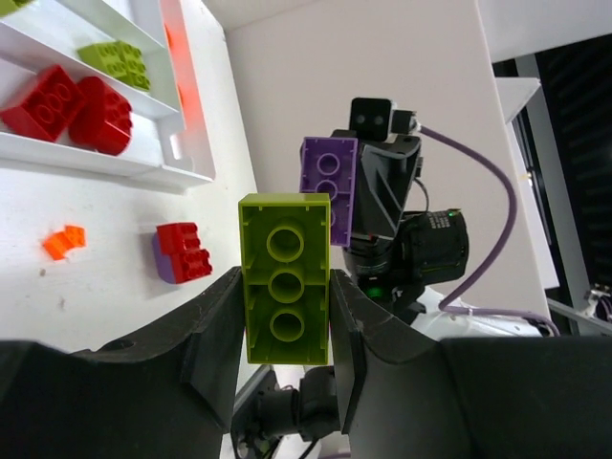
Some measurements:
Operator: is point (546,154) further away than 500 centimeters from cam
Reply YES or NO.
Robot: NO.
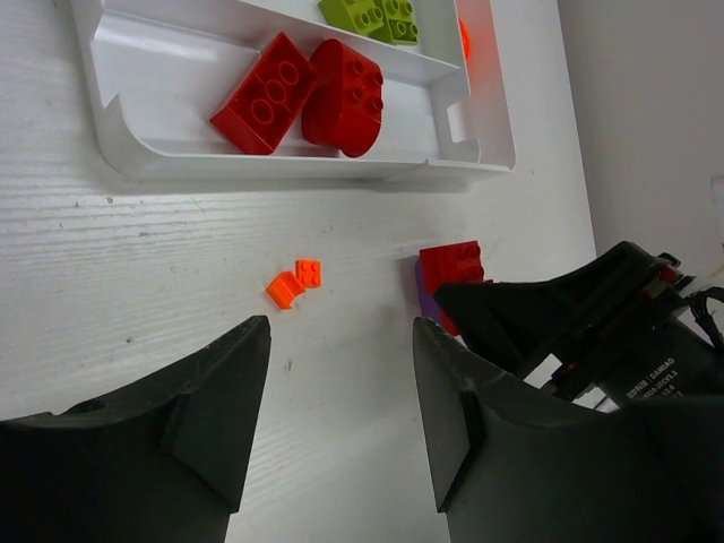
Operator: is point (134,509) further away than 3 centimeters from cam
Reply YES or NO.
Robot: YES.
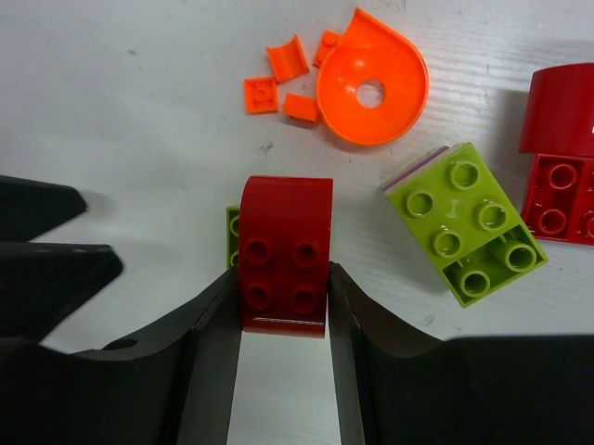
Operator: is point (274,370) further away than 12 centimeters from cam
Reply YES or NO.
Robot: YES.
